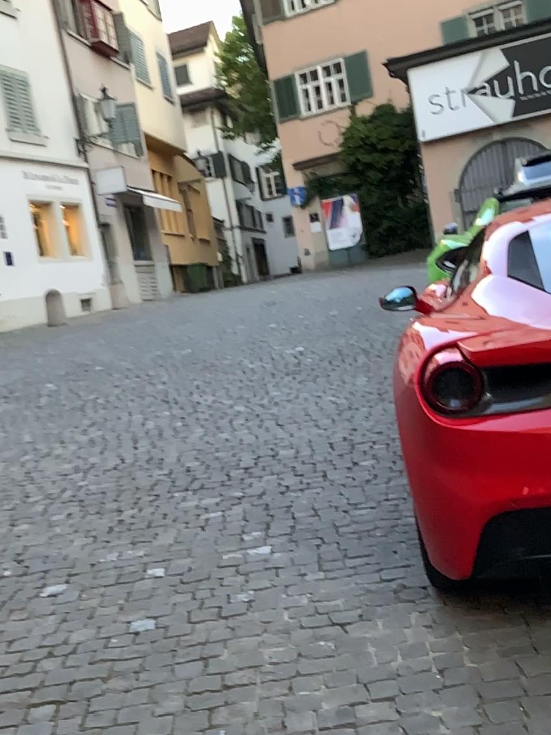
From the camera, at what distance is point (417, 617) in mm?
3337

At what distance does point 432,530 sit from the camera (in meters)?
3.10

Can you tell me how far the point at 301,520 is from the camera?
459 cm

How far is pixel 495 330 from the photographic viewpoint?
10.2ft

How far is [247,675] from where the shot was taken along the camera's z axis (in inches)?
123

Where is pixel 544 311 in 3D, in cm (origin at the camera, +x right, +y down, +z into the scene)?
(85, -18, 333)

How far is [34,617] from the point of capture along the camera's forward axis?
3.90 metres

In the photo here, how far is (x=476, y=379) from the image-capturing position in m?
3.01

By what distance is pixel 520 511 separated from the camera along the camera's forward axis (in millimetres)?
2887

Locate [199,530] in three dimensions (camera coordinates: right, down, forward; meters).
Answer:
(-0.35, 0.74, 4.71)

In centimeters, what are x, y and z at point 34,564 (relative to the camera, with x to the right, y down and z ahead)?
(-108, 88, 457)

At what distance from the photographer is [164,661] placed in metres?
3.31
